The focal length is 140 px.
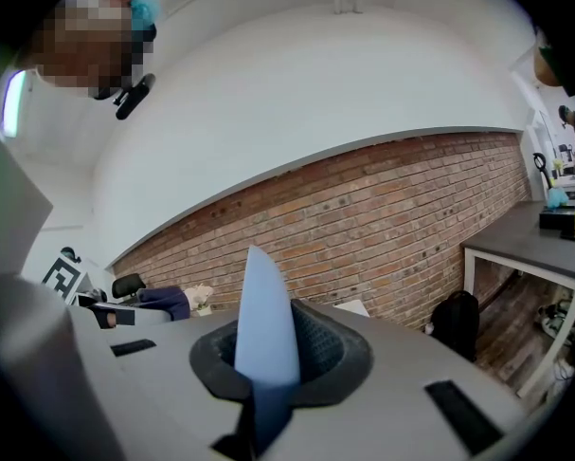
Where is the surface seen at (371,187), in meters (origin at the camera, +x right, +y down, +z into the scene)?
(0.454, -0.230, 0.692)

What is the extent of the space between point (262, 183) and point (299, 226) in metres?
0.324

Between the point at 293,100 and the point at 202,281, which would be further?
the point at 202,281

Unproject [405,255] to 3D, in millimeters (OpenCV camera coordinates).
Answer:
(673, 145, 680)

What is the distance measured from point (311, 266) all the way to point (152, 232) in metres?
1.224

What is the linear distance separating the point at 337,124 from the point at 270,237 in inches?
26.71

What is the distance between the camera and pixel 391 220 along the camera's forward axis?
68.4 centimetres

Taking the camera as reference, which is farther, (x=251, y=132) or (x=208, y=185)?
(x=208, y=185)

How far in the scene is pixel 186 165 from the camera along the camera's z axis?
2.370ft

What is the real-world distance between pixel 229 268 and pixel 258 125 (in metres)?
0.858

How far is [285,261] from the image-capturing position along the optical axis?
801mm

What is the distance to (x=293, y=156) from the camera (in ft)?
2.023

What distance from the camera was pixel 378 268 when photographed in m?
0.714

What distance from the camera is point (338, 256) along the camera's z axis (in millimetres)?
748

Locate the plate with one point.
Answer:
(262, 330)

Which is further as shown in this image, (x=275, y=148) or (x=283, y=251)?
(x=283, y=251)

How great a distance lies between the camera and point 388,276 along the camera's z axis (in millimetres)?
705

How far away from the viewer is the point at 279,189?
77.9cm
